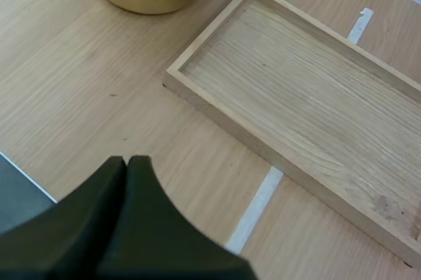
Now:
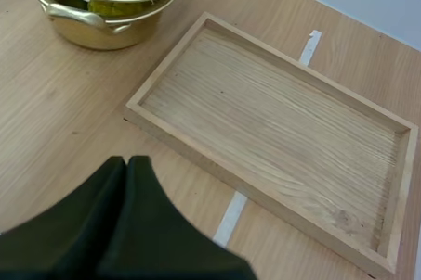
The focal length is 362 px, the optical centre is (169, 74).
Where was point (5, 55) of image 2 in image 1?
[47, 13]
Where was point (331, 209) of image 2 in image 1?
[371, 193]
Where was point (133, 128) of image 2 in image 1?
[171, 94]
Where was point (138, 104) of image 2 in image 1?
[179, 70]
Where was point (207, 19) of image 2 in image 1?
out of view
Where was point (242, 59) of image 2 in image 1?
[287, 33]
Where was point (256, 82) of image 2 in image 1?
[301, 58]
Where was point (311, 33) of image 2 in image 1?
[362, 11]
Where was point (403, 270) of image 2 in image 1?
out of view
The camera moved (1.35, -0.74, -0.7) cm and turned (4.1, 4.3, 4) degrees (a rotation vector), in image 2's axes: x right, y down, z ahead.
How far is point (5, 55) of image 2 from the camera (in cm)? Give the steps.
Same point in image 1: (47, 13)
Lens distortion: small
Corrected for the turn = (47, 13) rotated by (-4.1, -4.3, -4) degrees = (14, 48)
Shift in x = 14 - 5 = 9 px, too small to triangulate
Depth ≈ 38.1 cm
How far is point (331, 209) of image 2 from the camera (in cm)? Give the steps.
Same point in image 1: (371, 193)
Lens distortion: small
Corrected for the turn = (371, 193) rotated by (-4.1, -4.3, -4) degrees = (350, 204)
Shift in x = 350 - 331 = 19 px
Pixels from centre = 350 - 169 = 181 px
Depth = (focal length × move right - pixels from centre × move ahead) / shift = (362 × 1.35 - 181 × (-0.7)) / 19 = (488.7 - (-126.7)) / 19 = 615.4 / 19 = 32.4 cm
